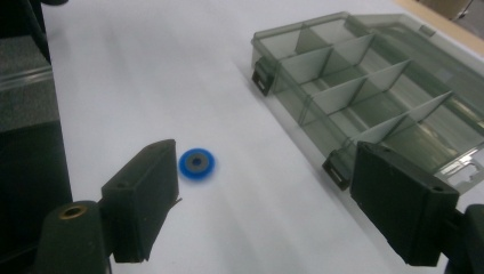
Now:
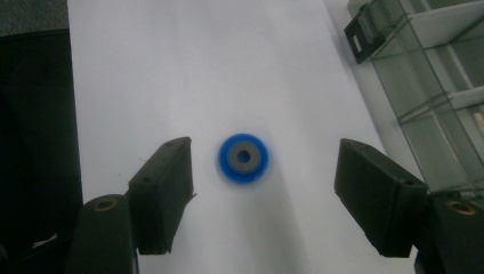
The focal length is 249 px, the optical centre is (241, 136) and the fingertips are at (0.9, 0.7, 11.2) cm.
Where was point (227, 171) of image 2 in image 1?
[185, 172]
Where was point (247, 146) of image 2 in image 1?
[199, 155]
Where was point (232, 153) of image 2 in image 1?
[188, 160]
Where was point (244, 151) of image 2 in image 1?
[197, 158]
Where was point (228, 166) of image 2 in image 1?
[186, 168]
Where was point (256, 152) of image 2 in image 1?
[205, 158]
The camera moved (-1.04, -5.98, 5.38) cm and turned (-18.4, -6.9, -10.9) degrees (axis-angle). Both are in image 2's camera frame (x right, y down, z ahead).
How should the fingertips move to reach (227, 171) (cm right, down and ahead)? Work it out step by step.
Same point in image 1: (185, 172)
Lens distortion: small
Without the rotation = (185, 172) rotated by (18.4, 6.9, 10.9) degrees = (217, 83)
Shift in y = 83 - 171 = -88 px
Pixels from centre = 83 - 136 = -53 px
Depth = (focal length * move down - pixels from centre * move ahead) / shift = (249 * (-5.98) - (-53) * 5.38) / (-88) = (-1489.02 - (-285.14)) / (-88) = -1203.88 / (-88) = 13.7 cm
Right of the camera = (x - centre x) * depth / focal length = (227 - 241) * 13.7 / 249 = -0.8 cm
Down from the camera = (y - centre y) * depth / focal length = (171 - 136) * 13.7 / 249 = 1.9 cm
Offset = (right, down, depth) - fingertips = (-0.8, 1.9, 13.7) - (0.9, 0.7, 11.2) = (-1.7, 1.2, 2.5) cm
Between the fingers? no
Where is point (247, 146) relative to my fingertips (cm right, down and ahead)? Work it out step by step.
Same point in image 1: (199, 155)
Lens distortion: small
Without the rotation = (199, 155) rotated by (18.4, 6.9, 10.9) degrees = (233, 69)
Shift in y = 69 - 146 = -77 px
Pixels from centre = 69 - 136 = -67 px
Depth = (focal length * move down - pixels from centre * move ahead) / shift = (249 * (-5.98) - (-67) * 5.38) / (-77) = (-1489.02 - (-360.46)) / (-77) = -1128.56 / (-77) = 14.7 cm
Right of the camera = (x - centre x) * depth / focal length = (247 - 241) * 14.7 / 249 = 0.4 cm
Down from the camera = (y - centre y) * depth / focal length = (146 - 136) * 14.7 / 249 = 0.6 cm
Offset = (right, down, depth) - fingertips = (0.4, 0.6, 14.7) - (0.9, 0.7, 11.2) = (-0.5, -0.1, 3.5) cm
Between the fingers? no
